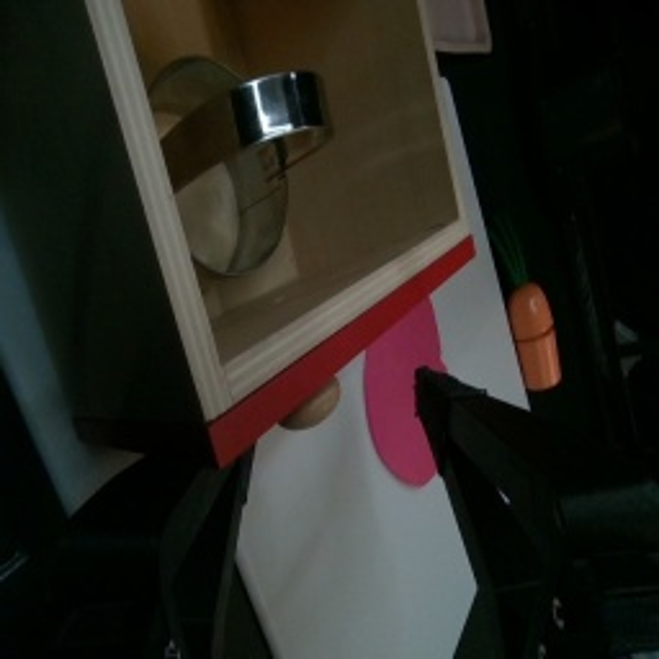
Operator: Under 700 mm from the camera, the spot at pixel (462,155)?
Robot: Yep
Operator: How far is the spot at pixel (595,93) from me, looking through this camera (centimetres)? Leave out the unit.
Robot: 42.2
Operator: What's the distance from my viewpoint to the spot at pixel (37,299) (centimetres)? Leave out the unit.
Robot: 12.2
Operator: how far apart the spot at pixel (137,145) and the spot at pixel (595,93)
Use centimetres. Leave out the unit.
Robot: 50.1
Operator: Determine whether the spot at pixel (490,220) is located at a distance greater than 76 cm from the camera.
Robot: Nope
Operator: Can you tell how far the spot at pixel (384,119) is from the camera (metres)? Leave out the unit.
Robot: 0.155
